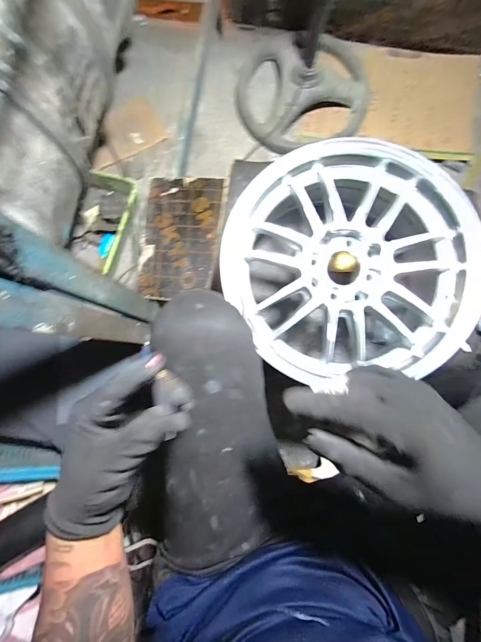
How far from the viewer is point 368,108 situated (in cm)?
91.1

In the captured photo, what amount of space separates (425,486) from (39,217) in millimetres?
652

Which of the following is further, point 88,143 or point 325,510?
point 88,143

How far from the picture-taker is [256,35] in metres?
0.967

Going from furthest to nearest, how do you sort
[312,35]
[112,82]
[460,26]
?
1. [460,26]
2. [312,35]
3. [112,82]

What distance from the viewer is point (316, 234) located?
500 millimetres

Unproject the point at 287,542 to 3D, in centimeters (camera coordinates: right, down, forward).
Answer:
(6.0, 28.5, 37.0)

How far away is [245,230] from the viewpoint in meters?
0.504

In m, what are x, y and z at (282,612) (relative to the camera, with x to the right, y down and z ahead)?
(0.043, 0.299, 0.294)

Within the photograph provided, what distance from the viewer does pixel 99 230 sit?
0.846 m

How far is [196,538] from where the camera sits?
357mm

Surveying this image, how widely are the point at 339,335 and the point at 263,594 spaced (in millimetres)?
361

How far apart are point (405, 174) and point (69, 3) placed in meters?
0.677

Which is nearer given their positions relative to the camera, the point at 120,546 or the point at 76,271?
the point at 120,546

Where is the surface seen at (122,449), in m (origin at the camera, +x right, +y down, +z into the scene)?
(-0.088, 0.096, 0.215)

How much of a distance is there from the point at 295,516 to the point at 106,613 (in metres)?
0.236

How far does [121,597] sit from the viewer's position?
277mm

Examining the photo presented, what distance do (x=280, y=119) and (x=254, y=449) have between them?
0.933 metres

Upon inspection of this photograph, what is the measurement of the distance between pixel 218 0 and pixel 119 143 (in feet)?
1.603

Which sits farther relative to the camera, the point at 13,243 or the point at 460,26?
the point at 460,26

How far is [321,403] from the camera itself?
8.02 inches

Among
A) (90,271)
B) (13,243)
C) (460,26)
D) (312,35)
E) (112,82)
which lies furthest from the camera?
(460,26)

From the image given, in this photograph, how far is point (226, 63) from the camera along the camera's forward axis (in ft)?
3.052
